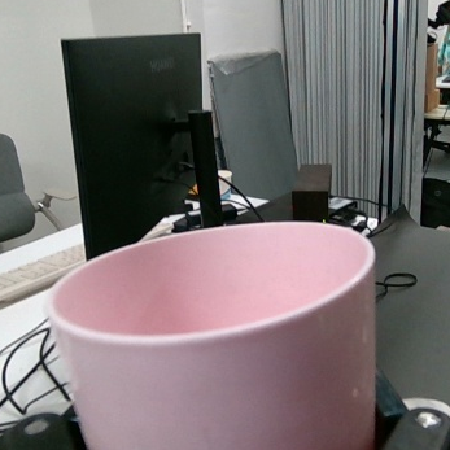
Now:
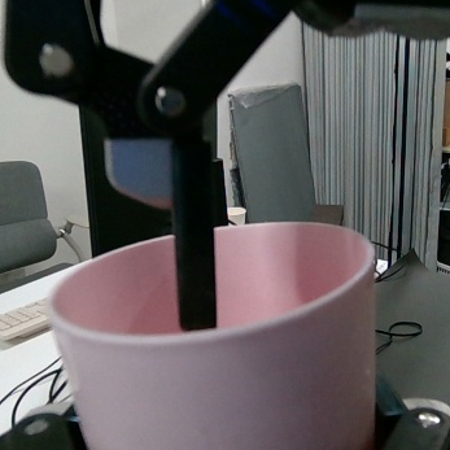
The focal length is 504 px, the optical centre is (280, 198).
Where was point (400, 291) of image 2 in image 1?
[392, 245]
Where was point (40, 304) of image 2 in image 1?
[24, 269]
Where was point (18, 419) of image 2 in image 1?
[8, 379]
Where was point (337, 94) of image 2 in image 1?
[318, 60]
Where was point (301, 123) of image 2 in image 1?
[282, 91]
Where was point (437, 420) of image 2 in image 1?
on the gripper
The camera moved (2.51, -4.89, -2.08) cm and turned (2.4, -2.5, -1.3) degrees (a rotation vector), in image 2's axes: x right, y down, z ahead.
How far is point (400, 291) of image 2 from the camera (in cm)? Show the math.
Same point in image 1: (392, 245)
Lens distortion: small
Corrected for the turn = (392, 245) rotated by (-2.4, 2.5, 1.3) degrees = (415, 270)
Disparity in y = 270 − 291 = -21 px
Pixels from centre = 270 − 198 = 72 px
Depth = (focal length × move down − pixels from centre × move ahead) / disparity = (504 × (-4.89) − 72 × (-2.08)) / (-21) = (-2464.56 − (-149.76)) / (-21) = -2314.8 / (-21) = 110.2 cm
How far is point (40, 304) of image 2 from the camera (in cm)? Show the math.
Same point in image 1: (24, 269)
Lens distortion: small
Corrected for the turn = (24, 269) rotated by (-2.4, 2.5, 1.3) degrees = (48, 283)
Disparity in y = 283 − 304 = -21 px
Pixels from centre = 283 − 198 = 85 px
Depth = (focal length × move down − pixels from centre × move ahead) / disparity = (504 × (-4.89) − 85 × (-2.08)) / (-21) = (-2464.56 − (-176.8)) / (-21) = -2287.76 / (-21) = 108.9 cm
